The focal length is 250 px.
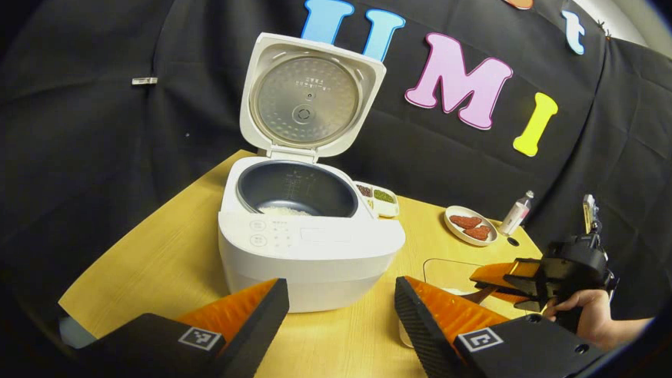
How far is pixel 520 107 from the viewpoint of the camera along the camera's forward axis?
713 millimetres

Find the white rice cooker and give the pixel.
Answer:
(310,247)

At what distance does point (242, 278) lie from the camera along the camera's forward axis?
24.4 cm

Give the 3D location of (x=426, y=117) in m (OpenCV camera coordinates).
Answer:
(0.313, -0.278, 0.774)

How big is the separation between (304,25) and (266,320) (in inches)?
33.94

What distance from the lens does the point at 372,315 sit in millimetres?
370

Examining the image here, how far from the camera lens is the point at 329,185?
484 millimetres

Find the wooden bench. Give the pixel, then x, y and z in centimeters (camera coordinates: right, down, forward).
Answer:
[154, 266], at (-30.3, 15.5, 31.0)

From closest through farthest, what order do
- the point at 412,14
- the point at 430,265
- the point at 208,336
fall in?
the point at 208,336, the point at 430,265, the point at 412,14

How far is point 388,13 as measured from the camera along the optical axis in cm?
59.2

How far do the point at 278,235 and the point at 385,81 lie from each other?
0.696 meters

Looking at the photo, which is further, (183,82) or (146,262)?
(183,82)

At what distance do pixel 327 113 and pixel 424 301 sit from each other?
1.353 ft

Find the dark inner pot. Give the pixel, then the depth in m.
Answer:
(297, 188), 0.509 m

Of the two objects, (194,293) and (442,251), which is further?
(442,251)

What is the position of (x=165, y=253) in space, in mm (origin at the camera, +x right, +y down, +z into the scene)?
(-301, 136, 347)

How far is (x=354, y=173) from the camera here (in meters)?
0.895

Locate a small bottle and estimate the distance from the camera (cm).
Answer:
(517, 213), 70.2 cm

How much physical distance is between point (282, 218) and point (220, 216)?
68 millimetres

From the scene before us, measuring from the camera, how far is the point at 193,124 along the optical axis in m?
0.779

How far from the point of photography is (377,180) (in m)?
0.908
